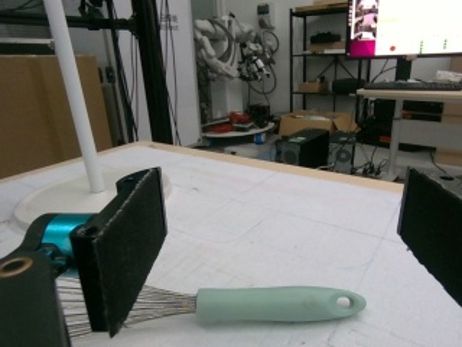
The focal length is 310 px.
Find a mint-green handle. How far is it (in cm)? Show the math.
Location: (277, 304)
Opposite edges: (197, 304), (365, 304)
Size in the image = 365 - 197 = 168 px
Actual size: about 12.4 cm
Distance from the camera = focal length * actual size / size in the image = 310 * 12.4 / 168 = 22.9 cm
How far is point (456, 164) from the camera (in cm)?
229.9
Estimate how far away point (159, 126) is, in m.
1.509
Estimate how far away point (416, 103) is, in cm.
235.4
